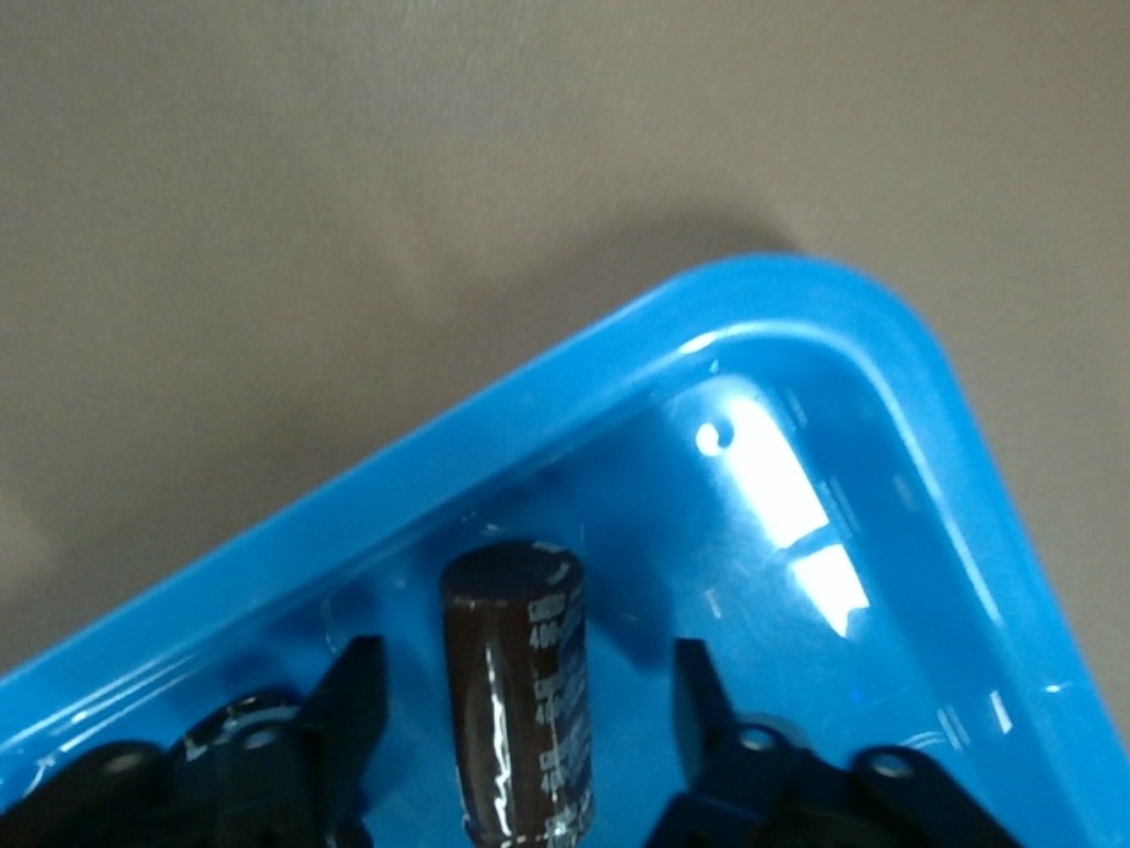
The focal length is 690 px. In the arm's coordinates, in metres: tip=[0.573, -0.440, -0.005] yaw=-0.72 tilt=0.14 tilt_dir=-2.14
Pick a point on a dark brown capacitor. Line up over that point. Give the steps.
Dark brown capacitor: pixel (518, 681)
Going straight down, the gripper lands at: (527, 690)
Gap right in the picture ~ 0.000 m
Gap up in the picture ~ 0.021 m
Picture right, in the arm's axes = (cos(yaw), sin(yaw)) = (cos(-0.72), sin(-0.72)) = (0.752, -0.659)
Picture up, in the arm's axes = (-sin(yaw), cos(yaw)) = (0.659, 0.752)
Move = gap right * picture right + gap up * picture up = 0.000 * (0.752, -0.659) + 0.021 * (0.659, 0.752) = (0.014, 0.016) m
Target = tip + move = (0.573, -0.440) + (0.014, 0.016) = (0.587, -0.424) m
Distance to move = sqrt(0.014**2 + 0.016**2) = 0.021 m
Already lined up (within 0.02 m)? 0.021 >= 0.02, so no
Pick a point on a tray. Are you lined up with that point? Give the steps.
Tray: pixel (830, 301)
Going straight down, the gripper lands at: (527, 690)
Gap right in the picture ~ 0.054 m
Gap up in the picture ~ 0.093 m
Picture right, in the arm's axes = (cos(yaw), sin(yaw)) = (cos(-0.72), sin(-0.72)) = (0.752, -0.659)
Picture up, in the arm's axes = (-sin(yaw), cos(yaw)) = (0.659, 0.752)
Move = gap right * picture right + gap up * picture up = 0.054 * (0.752, -0.659) + 0.093 * (0.659, 0.752) = (0.102, 0.034) m
Target = tip + move = (0.573, -0.440) + (0.102, 0.034) = (0.675, -0.406) m
Distance to move = sqrt(0.102**2 + 0.034**2) = 0.108 m
Lined up (within 0.02 m)? 0.108 >= 0.02, so no
